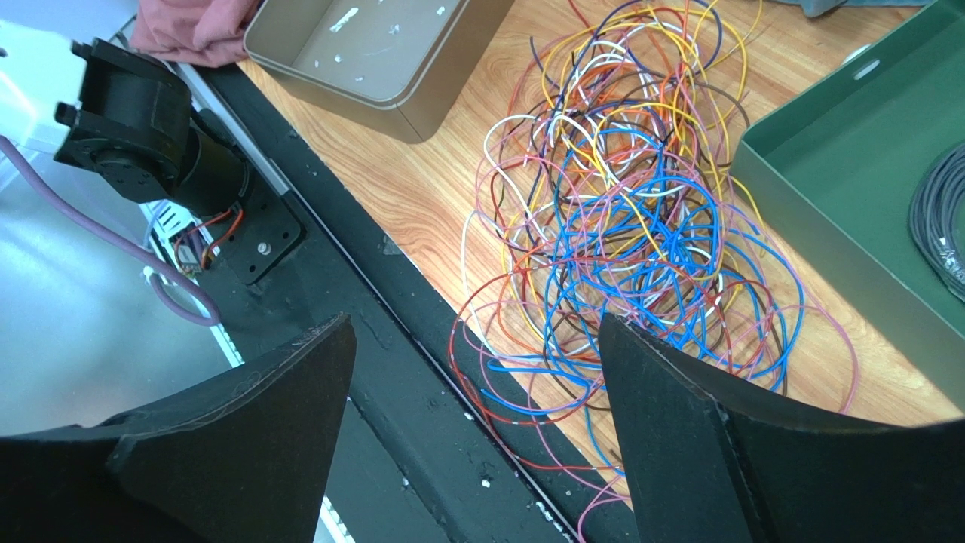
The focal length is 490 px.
Suppose the dark coil seen at (940, 215) and the black rail seen at (374, 339) trade spots. Would the dark coil seen at (940, 215) then be the one farther right in the image?
A. no B. yes
A
If the image were rotated 90 degrees clockwise, would the black rail seen at (374, 339) be above or below the dark coil seen at (940, 215)?
A. above B. below
A
